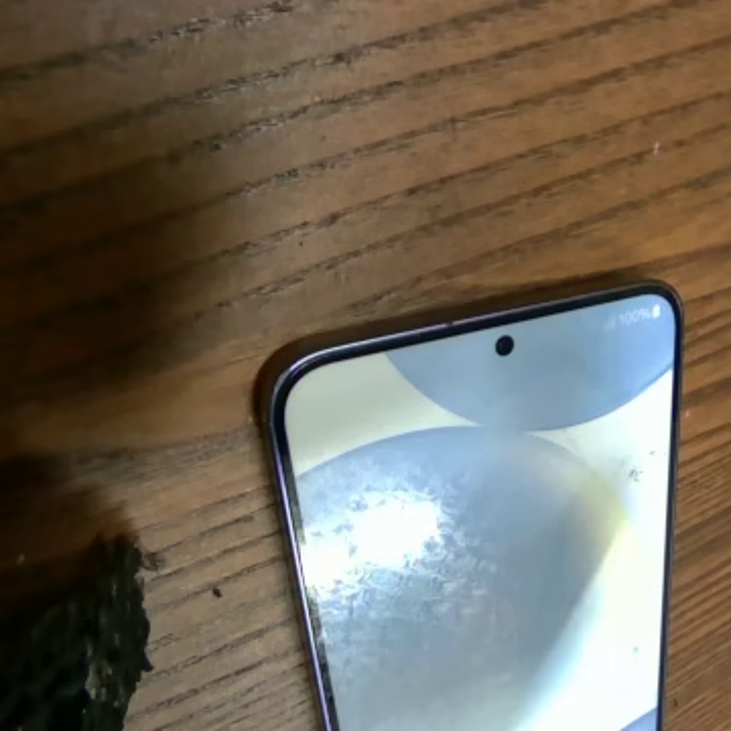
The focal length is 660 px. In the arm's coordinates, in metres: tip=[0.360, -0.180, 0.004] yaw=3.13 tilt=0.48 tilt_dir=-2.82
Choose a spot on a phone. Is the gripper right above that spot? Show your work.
Phone: at (474, 433)
Where the gripper would land: (406, 544)
Offset right in the picture ≈ 0.012 m
Offset up in the picture ≈ 0.017 m
Picture right, in the arm's axes = (cos(yaw), sin(yaw)) = (cos(3.13), sin(3.13)) = (-1.000, 0.012)
Picture up, in the arm's axes = (-sin(yaw), cos(yaw)) = (-0.012, -1.000)
Move = offset right · picture right + offset up · picture up = 0.012 · (-1.000, 0.012) + 0.017 · (-0.012, -1.000) = (-0.012, -0.017) m
New position = tip + move = (0.360, -0.180) + (-0.012, -0.017) = (0.348, -0.197) m
Distance to move = √((-0.012)² + (-0.017)²) = 0.021 m
Lined up (within 0.02 m)? 0.021 ≥ 0.02, so no
